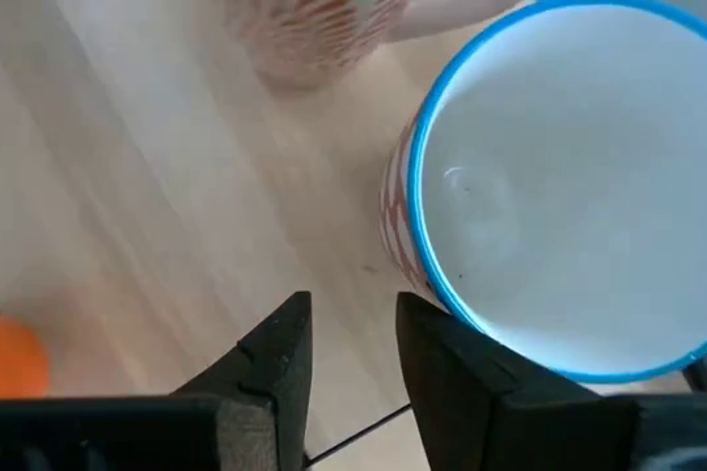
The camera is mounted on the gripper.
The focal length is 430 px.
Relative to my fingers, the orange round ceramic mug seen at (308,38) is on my left.
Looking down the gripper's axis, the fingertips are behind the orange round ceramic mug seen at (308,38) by 5.6cm.
